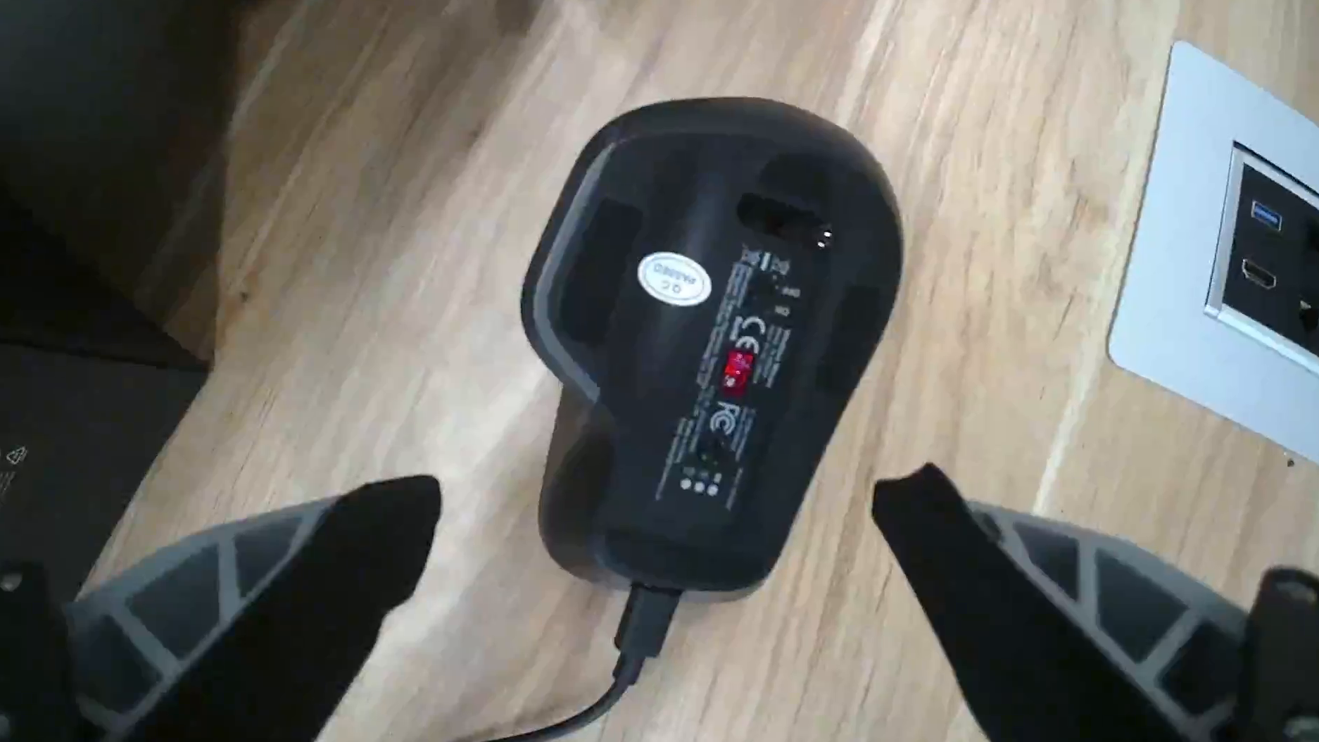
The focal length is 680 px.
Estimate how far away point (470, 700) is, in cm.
17.1
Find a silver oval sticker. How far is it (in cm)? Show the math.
Pixel: (672, 279)
Opposite edges: (638, 279), (710, 279)
Size in pixels = 710 - 638 = 72 px
True size ~ 1.5 cm
Distance from the camera = focal length * true size / size in pixels = 680 * 1.5 / 72 = 14.2 cm
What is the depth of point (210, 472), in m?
0.179
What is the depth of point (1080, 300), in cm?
19.5
